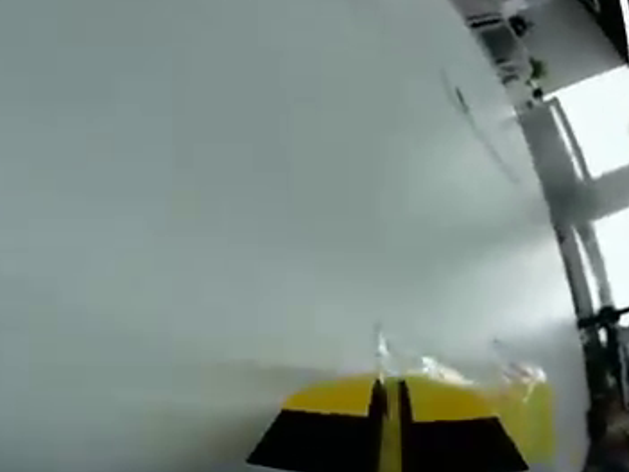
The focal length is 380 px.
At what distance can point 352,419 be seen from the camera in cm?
8.5

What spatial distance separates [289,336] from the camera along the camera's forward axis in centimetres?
14.5

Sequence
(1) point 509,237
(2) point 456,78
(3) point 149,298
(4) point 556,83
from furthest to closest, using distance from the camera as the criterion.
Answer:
(4) point 556,83, (2) point 456,78, (1) point 509,237, (3) point 149,298

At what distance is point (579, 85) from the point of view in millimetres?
4150

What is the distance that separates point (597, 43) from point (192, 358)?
20.728 feet

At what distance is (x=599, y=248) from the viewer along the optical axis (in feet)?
12.069

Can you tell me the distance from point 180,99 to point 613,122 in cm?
559.5

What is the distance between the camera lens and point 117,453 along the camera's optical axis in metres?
0.083

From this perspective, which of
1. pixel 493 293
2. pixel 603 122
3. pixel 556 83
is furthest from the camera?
pixel 556 83

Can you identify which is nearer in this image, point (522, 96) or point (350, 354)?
point (350, 354)

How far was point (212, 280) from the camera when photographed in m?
0.128

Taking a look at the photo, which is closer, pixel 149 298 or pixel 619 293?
pixel 149 298

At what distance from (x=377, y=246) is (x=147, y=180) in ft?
0.431

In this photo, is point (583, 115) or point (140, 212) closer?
point (140, 212)

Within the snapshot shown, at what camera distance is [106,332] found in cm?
9.4

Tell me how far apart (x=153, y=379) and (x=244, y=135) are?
0.104 m

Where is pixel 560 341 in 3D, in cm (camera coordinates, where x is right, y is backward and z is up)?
(42.5, -55.8, -20.3)

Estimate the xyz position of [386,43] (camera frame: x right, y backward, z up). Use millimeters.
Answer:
(63, -325, 183)

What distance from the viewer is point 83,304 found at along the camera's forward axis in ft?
0.300

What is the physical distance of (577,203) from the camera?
3.293 feet

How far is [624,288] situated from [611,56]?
3.380 meters

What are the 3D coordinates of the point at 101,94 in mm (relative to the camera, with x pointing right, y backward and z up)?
(-76, -109, 45)

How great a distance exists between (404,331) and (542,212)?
2.592 feet
